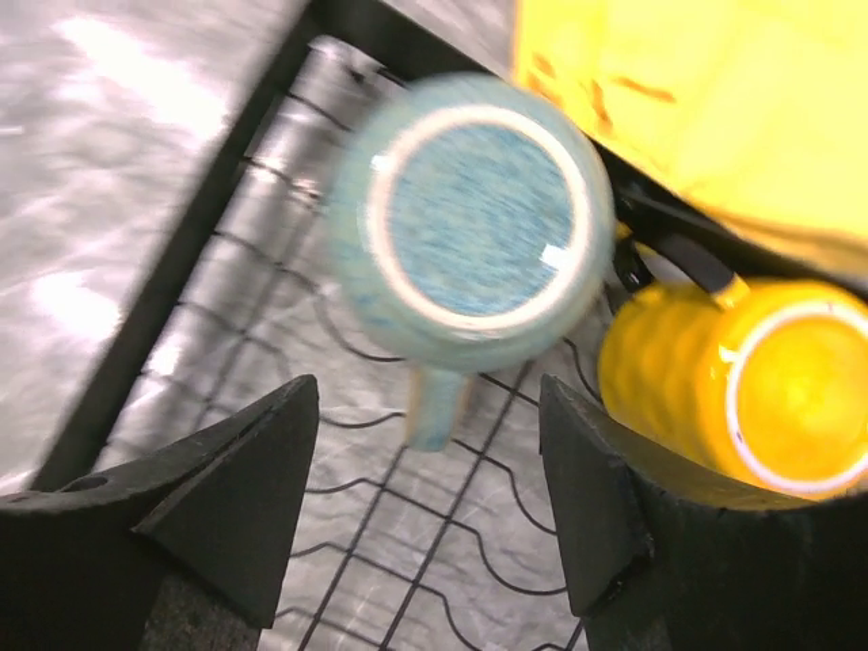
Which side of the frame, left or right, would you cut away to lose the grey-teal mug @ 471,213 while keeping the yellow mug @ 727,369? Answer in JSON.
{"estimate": "left"}
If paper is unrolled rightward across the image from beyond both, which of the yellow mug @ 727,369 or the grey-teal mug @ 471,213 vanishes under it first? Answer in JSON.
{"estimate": "the grey-teal mug"}
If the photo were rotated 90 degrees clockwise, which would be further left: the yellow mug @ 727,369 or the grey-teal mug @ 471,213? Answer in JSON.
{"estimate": "the yellow mug"}
